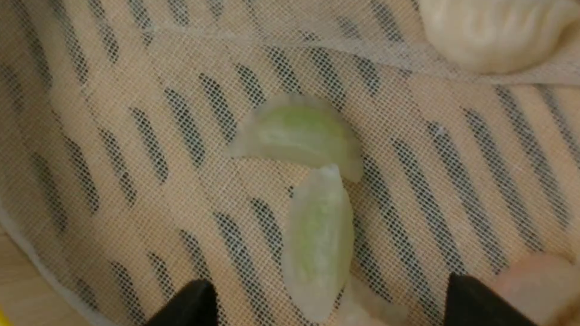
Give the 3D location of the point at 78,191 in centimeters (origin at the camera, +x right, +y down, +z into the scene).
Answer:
(-7.6, 1.0, 19.6)

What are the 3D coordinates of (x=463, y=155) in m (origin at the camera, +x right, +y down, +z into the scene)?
(0.061, -0.003, 0.189)

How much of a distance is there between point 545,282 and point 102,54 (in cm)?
17.3

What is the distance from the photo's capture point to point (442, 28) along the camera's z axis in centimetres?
18.3

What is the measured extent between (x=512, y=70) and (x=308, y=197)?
82 millimetres

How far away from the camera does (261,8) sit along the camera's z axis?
0.200 metres

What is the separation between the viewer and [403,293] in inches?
4.25

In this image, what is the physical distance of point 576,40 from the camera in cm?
18.5

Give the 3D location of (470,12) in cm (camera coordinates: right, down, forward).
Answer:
(5.8, -4.9, 17.6)

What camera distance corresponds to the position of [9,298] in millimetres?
162

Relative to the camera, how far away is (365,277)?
7.38 inches

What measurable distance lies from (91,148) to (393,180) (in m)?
0.109

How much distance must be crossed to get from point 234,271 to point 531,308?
0.326ft

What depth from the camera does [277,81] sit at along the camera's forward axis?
7.74 inches

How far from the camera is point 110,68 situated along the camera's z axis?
200 millimetres

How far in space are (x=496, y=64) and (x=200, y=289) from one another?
0.129 metres

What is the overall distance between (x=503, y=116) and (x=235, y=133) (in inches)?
3.75

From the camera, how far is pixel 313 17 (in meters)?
0.198
